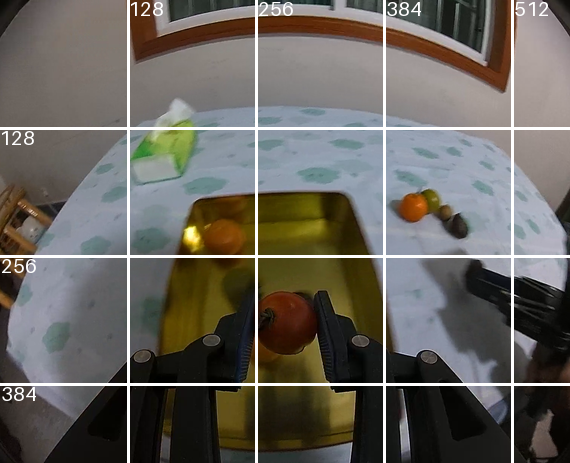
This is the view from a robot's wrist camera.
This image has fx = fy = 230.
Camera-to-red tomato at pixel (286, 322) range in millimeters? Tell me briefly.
Roughly 96 mm from the viewpoint.
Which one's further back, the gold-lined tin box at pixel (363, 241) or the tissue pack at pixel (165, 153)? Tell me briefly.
Farther: the tissue pack
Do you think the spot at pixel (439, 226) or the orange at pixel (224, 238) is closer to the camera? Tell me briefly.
The orange at pixel (224, 238) is closest.
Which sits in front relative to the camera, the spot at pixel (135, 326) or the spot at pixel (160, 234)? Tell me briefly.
the spot at pixel (135, 326)
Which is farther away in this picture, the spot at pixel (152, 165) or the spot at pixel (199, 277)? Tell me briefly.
The spot at pixel (152, 165) is deeper.
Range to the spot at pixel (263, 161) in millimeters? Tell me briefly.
Looks like 380 mm.
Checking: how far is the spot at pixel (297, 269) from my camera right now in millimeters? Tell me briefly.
I'd estimate 241 mm.
